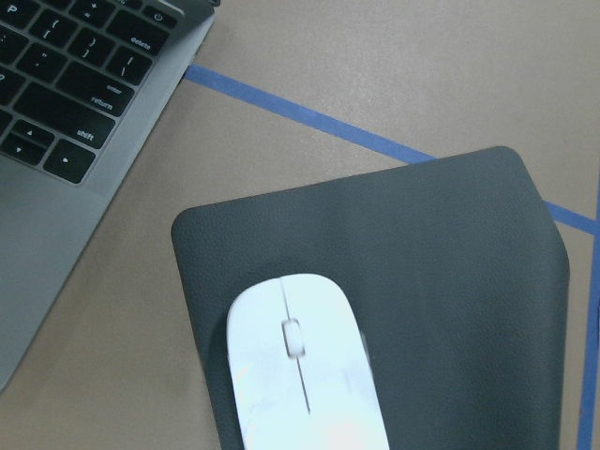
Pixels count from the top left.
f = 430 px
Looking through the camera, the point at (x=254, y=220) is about 22cm away.
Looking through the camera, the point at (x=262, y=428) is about 18cm away.
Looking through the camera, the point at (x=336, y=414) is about 18cm away.
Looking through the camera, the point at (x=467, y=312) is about 24cm away.
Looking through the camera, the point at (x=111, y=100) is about 21cm away.
